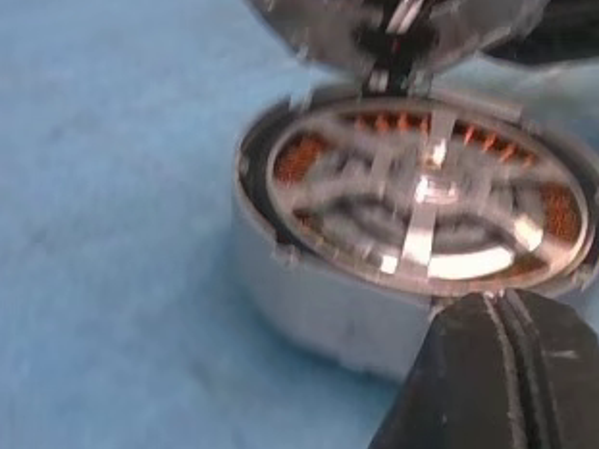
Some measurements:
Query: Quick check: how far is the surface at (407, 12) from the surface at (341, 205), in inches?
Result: 2.6 in or so.
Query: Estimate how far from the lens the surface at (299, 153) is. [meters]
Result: Maybe 0.192 m.
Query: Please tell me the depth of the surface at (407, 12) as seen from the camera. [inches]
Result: Depth: 8.3 in.
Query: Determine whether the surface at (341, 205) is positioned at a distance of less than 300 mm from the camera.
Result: Yes.
